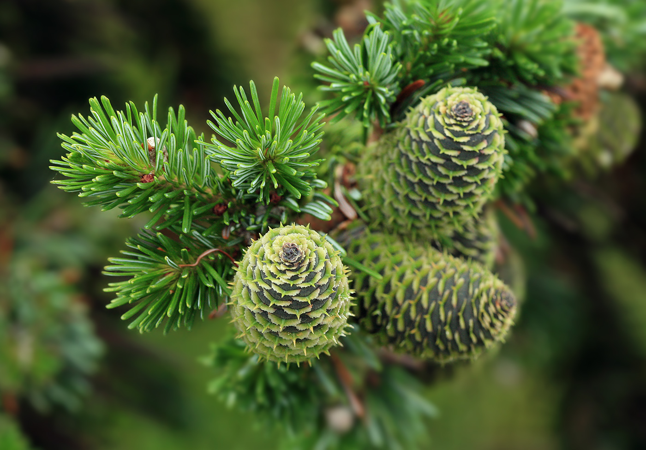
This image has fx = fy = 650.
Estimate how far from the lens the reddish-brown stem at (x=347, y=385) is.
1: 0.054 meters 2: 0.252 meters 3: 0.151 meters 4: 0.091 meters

2

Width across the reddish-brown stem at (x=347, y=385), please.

0.004 meters.

